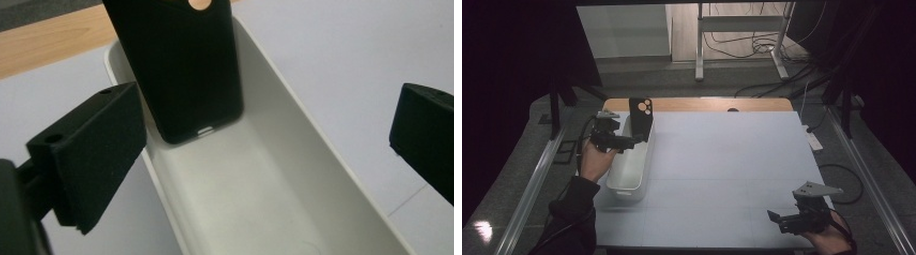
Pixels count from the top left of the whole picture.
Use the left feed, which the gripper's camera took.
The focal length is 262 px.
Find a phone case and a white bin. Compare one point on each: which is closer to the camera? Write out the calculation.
Phone case: at (177, 55), depth ≈ 19.1 cm
White bin: at (266, 200), depth ≈ 22.0 cm
Compare the depths: 19.1 < 22.0
Closer to the camera: phone case
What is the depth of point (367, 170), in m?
0.24
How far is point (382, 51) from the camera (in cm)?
32.2
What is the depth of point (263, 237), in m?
0.21
